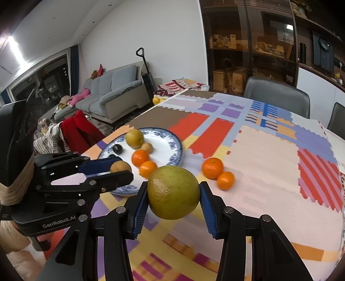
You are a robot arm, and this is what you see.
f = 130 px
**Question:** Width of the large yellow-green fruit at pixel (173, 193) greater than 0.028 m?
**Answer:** Yes.

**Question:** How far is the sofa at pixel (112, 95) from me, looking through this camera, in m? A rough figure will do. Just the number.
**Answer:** 1.57

